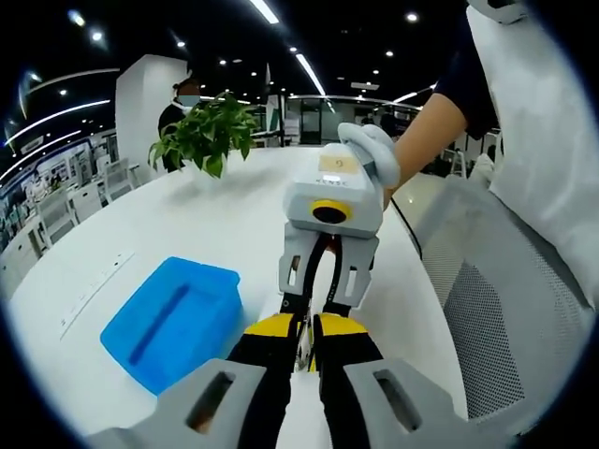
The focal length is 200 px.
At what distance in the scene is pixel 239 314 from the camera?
0.22 meters

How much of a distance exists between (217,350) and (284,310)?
0.10 m

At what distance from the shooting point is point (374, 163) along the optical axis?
0.12 metres

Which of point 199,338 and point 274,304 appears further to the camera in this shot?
point 274,304

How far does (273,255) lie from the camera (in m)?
0.32

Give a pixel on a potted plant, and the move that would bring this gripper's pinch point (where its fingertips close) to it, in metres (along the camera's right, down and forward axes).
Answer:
(206, 136), offset (-0.271, -0.303, 0.343)

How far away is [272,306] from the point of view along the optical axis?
0.757 feet

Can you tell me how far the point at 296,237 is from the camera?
6.78 inches

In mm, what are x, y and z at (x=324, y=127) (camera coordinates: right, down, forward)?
(583, -2733, 5077)

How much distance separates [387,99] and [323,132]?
235.3 cm

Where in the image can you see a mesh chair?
[504,318]

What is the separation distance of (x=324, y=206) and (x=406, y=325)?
190 millimetres

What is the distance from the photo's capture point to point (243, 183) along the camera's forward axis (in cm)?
69.0

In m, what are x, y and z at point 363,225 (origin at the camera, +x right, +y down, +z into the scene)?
(0.044, 0.001, 0.141)

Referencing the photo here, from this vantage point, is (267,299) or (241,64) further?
(241,64)

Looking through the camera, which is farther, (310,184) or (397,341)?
(397,341)

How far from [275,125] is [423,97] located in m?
5.13

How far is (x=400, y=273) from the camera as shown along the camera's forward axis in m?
0.28

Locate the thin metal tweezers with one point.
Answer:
(303, 349)

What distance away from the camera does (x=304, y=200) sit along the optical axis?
0.408 feet
